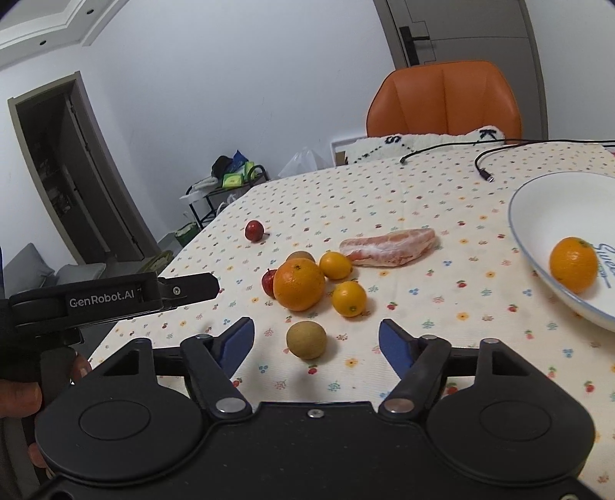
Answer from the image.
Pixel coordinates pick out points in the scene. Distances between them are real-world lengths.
Input: Say how far the point at (301, 59) is from the point at (293, 196).
Output: 1.41 metres.
Input: Estimate the camera's range to the point at (301, 59).
Output: 1.40 metres.
Input: Give the depth of the point at (293, 196) relative to the camera.
Output: 0.45 metres.
Input: Along the optical axis, what's the offset from the point at (319, 337) to the point at (330, 42)?
Output: 1.12 metres.
Input: I want to know how far the point at (194, 232) is from the point at (142, 77).
Output: 1.37 metres.
Input: If I'm looking through this camera, how far away is the point at (170, 136)?
Output: 1.93 metres.
Input: Can you estimate how far the point at (170, 136) is from the point at (330, 42)?
Output: 1.41 metres.
Input: Depth to the point at (194, 232), please.
Output: 2.05 metres.
